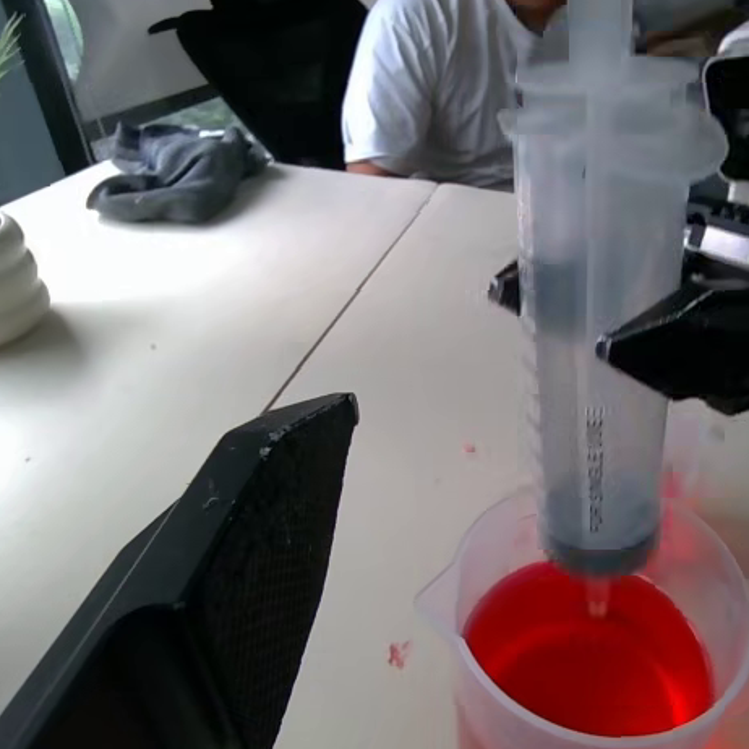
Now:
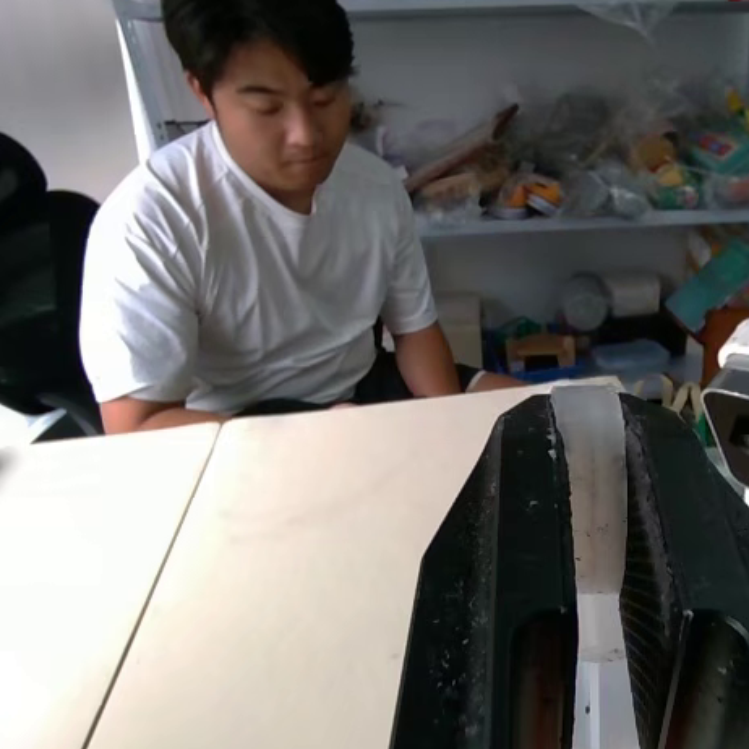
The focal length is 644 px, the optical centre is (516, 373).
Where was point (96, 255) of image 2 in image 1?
[367, 38]
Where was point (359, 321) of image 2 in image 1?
hidden
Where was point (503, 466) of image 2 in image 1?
on the gripper
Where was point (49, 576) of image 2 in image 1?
[313, 238]
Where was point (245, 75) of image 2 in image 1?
out of view
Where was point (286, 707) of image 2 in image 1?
[453, 338]
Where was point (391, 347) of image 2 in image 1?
hidden
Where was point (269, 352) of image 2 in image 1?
[480, 157]
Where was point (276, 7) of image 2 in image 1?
out of view
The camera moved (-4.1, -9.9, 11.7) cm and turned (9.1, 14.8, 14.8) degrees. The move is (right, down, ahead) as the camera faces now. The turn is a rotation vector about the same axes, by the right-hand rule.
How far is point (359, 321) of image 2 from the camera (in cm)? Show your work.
Same point in image 1: hidden, so can't triangulate
Estimated depth ≈ 99.3 cm
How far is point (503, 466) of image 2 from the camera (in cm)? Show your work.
Same point in image 1: it moves with the camera, so can't triangulate
Estimated depth ≈ 7.7 cm
